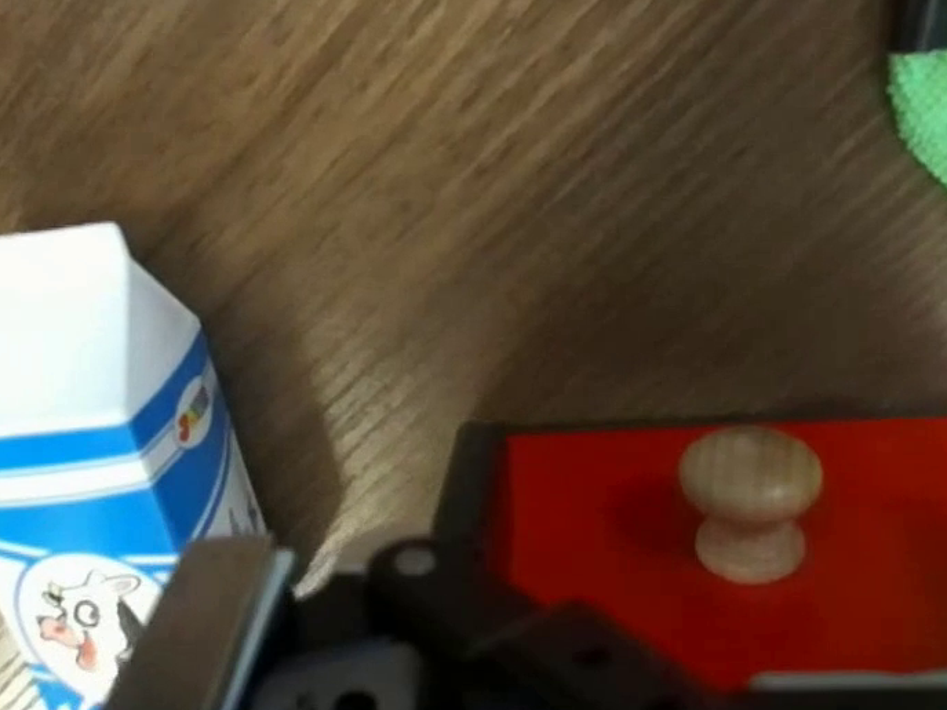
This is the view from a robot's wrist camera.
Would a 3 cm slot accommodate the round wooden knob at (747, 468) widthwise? Yep.
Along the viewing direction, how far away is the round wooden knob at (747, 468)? Somewhere near 174 mm.
